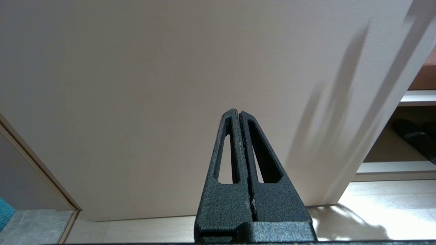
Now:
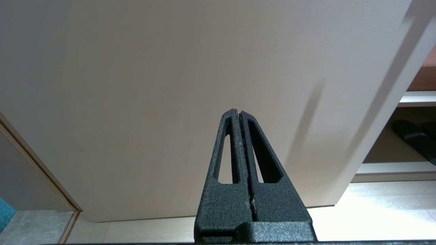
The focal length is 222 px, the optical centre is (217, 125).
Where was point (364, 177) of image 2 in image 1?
[364, 176]
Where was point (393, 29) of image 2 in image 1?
[394, 28]
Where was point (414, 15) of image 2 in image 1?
[416, 14]
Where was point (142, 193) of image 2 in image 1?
[142, 193]
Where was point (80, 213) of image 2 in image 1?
[80, 213]
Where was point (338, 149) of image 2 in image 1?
[338, 148]
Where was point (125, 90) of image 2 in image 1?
[125, 89]
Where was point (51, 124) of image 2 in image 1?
[51, 124]
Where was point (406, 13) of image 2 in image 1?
[408, 12]
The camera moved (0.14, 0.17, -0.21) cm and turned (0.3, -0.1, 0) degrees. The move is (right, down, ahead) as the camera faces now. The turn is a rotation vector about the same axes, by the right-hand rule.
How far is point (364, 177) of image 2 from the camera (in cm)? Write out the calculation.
In image 1: (364, 176)
Lens distortion: small
Without the rotation = (364, 176) rotated by (-0.3, 0.1, 0) degrees = (365, 177)
Disparity in x = 365 - 364 = 1 px, too small to triangulate
Depth ≈ 90.5 cm
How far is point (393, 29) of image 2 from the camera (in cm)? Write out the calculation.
In image 1: (394, 28)
Lens distortion: small
Without the rotation = (394, 28) rotated by (-0.3, 0.1, 0) degrees = (394, 29)
Disparity in x = 394 - 393 = 1 px, too small to triangulate
Depth ≈ 41.9 cm
